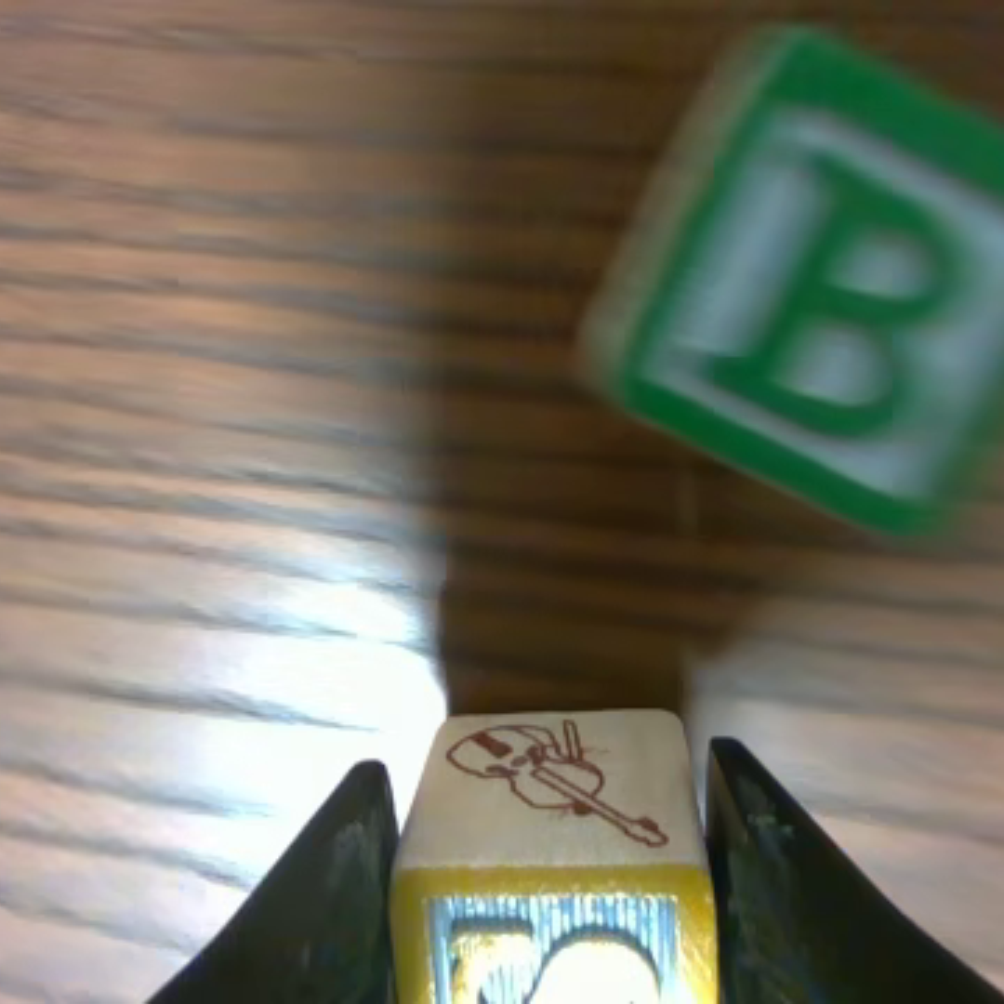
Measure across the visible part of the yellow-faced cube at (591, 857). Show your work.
Real span ≈ 2.8 cm
Opposite edges: (397, 857), (704, 857)
Span in the image = 704 - 397 = 307 px
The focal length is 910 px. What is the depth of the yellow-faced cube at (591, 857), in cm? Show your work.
Depth = focal length × real span / span in the image = 910 × 2.8 / 307 = 8.3 cm
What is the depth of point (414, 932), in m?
0.081
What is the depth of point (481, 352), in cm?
10.2
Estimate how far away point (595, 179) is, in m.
0.096
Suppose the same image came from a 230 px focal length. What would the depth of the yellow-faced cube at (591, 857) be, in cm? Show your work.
Depth = focal length × real span / span in the image = 230 × 2.8 / 307 = 2.1 cm
